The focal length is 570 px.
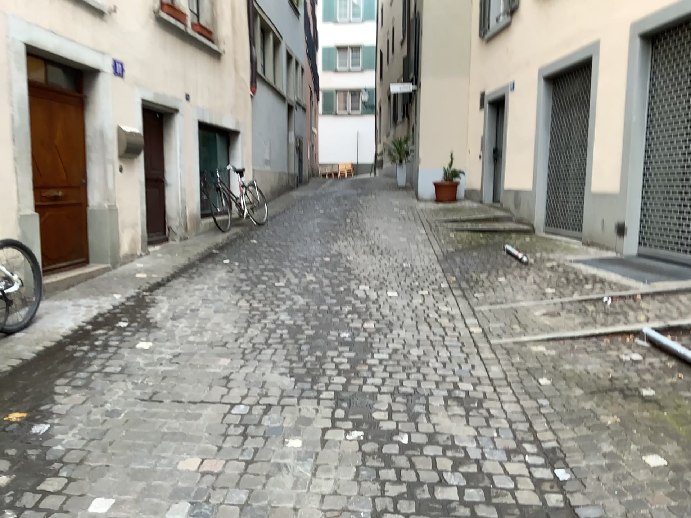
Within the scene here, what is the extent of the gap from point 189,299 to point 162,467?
2619 mm

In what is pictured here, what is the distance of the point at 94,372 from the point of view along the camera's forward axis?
342 centimetres

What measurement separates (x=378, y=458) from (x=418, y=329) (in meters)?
1.81

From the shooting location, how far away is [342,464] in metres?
2.53

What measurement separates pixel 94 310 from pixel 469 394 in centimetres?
307

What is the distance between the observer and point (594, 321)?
4312mm

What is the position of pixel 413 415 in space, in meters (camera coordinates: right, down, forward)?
(0.38, 0.81, 2.97)

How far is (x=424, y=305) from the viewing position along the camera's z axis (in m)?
4.91

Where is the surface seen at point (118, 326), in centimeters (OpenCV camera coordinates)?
(-164, 50, 424)

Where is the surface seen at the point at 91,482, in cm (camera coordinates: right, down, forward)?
(-103, 93, 237)

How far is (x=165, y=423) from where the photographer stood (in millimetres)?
2852

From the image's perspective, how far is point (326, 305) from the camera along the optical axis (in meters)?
4.87

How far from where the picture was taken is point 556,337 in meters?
4.05

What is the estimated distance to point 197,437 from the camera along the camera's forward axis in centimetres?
274

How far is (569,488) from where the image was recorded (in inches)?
93.2

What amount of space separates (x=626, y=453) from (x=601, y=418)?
330mm

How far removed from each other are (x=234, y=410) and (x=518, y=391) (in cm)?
159

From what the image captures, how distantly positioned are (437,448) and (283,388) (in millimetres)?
986
